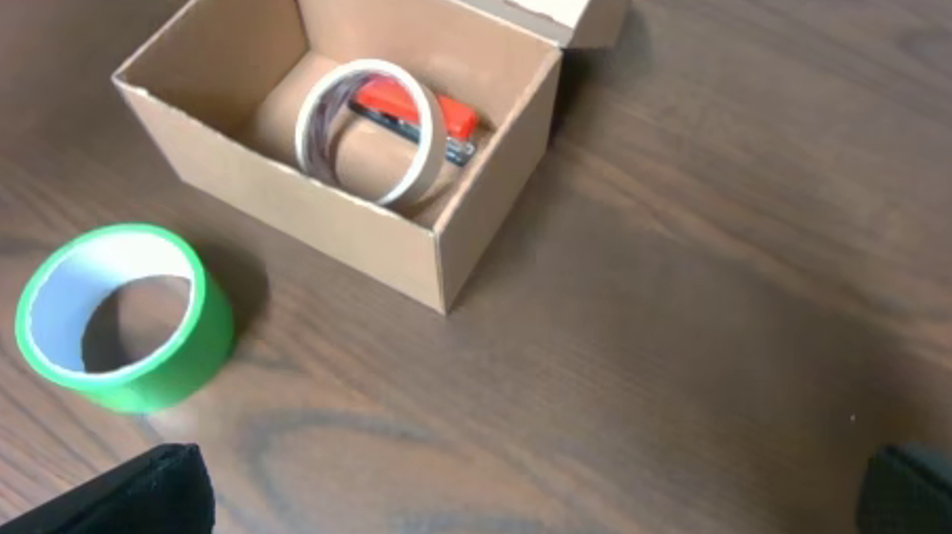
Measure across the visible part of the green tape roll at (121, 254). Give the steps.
Actual size ≈ 9.8 cm
Edge pixels: (56, 251), (193, 389)
Apparent size = √((193 − 56)² + (389 − 251)²) = 194 px
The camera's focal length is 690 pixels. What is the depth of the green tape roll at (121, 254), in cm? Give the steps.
Depth = focal length × actual size ÷ apparent size = 690 × 9.8 ÷ 194 = 34.9 cm
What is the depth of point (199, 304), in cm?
34.6
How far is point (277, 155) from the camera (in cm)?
44.1
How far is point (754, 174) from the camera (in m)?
0.46
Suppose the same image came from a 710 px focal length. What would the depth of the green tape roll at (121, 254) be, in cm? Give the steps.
Depth = focal length × actual size ÷ apparent size = 710 × 9.8 ÷ 194 = 35.9 cm
